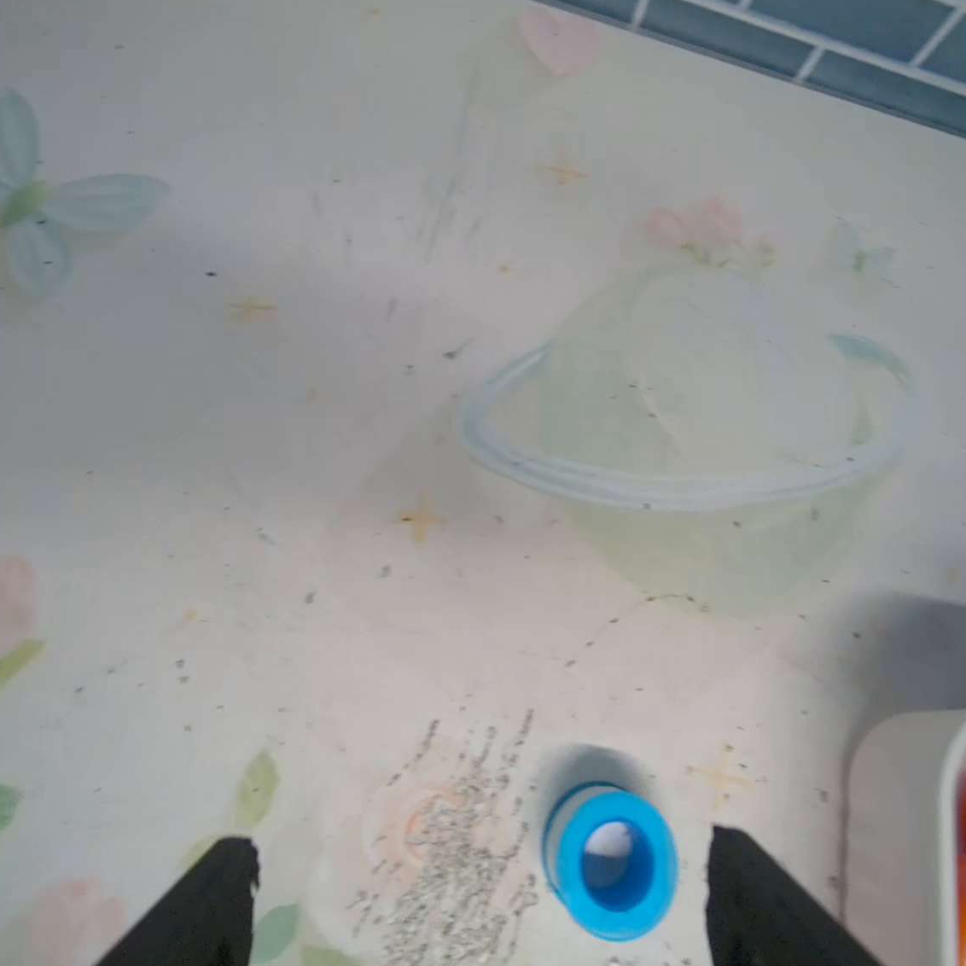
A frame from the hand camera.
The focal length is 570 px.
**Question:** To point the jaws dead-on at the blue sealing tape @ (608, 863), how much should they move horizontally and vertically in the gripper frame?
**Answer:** right: 5.9 cm, down: 16.3 cm

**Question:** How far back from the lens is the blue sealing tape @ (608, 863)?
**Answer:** 26.2 cm

